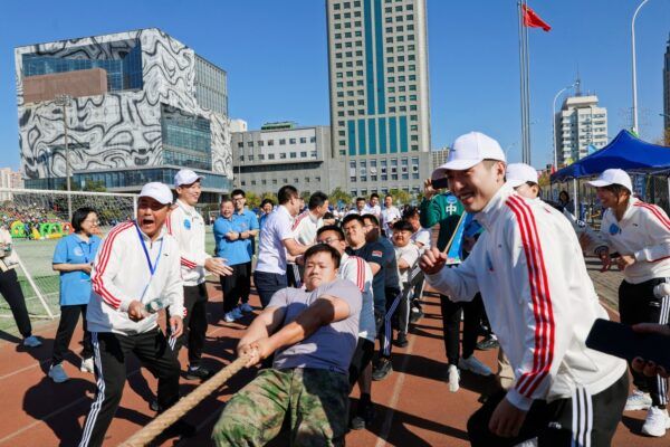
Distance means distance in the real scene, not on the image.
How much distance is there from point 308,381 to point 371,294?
146 cm

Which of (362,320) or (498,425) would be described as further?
(362,320)

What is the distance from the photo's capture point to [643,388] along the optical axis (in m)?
4.25

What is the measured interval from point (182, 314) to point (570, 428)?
3.00m

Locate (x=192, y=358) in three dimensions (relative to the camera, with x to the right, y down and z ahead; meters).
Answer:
(-1.54, 1.46, 5.49)

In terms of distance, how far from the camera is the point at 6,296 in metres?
6.93

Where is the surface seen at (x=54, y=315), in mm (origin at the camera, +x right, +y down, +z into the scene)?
(-5050, 1656, 9125)

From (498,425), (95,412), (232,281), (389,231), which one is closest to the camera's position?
(498,425)

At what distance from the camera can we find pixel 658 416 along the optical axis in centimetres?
373

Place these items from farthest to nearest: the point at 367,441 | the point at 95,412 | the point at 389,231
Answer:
the point at 389,231 → the point at 367,441 → the point at 95,412

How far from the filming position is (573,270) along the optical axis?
1.88 m

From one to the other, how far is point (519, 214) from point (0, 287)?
7.27m

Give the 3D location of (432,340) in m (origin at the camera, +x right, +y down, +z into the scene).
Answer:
(1.30, 1.55, 6.75)

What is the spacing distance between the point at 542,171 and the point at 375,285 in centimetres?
8004

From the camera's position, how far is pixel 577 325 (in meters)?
1.94

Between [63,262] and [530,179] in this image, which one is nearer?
[530,179]

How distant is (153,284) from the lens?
3662mm

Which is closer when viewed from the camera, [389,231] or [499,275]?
[499,275]

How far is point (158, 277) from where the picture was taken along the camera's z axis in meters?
3.70

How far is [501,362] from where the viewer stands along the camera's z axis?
419cm

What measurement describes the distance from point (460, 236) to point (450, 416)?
5.64 feet

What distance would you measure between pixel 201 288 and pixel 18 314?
3.28 meters

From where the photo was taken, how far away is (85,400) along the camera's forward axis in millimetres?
4934
